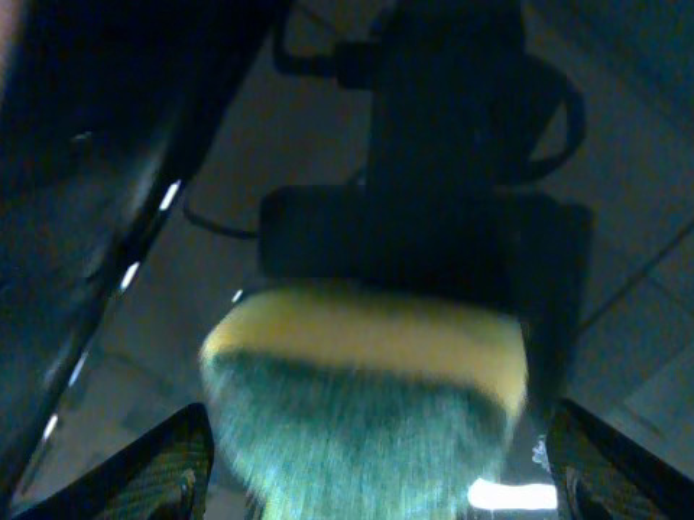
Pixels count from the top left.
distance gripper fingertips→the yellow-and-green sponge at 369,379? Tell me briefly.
The distance from the fingertips to the yellow-and-green sponge at 369,379 is 0.8 inches.
